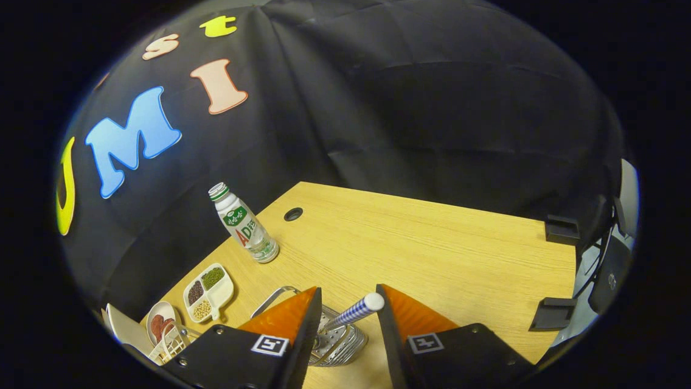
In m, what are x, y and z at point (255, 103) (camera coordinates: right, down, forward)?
(-0.362, -0.433, 0.671)

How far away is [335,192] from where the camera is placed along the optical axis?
0.595m

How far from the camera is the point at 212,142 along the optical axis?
58.0 centimetres

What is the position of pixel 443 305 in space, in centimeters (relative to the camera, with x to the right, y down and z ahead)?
(12.9, 16.5, 19.8)

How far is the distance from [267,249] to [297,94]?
2.449 feet

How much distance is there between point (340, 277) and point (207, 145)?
66.2cm

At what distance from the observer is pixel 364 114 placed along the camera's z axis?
706 mm

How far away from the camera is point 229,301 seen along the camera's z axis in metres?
0.290

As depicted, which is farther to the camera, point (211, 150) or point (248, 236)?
point (211, 150)

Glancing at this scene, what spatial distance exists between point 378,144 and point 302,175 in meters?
0.363

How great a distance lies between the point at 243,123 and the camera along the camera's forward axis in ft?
2.148

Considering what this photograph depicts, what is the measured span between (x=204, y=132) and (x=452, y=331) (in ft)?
2.664

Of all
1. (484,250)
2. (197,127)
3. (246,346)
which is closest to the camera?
(246,346)

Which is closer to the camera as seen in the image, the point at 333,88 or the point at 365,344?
the point at 365,344

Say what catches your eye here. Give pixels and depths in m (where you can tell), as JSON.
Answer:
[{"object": "worktop", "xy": [441, 257], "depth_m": 0.276}, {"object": "spoon", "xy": [356, 308]}, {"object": "divided dish", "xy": [209, 292], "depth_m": 0.306}, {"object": "metal basket", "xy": [336, 344]}, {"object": "bottle", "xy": [243, 223], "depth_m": 0.329}, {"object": "dish rack", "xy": [169, 345]}]

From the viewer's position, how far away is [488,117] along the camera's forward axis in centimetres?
41.4

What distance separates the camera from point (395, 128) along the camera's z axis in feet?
2.187

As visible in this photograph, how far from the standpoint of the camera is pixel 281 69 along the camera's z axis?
689mm
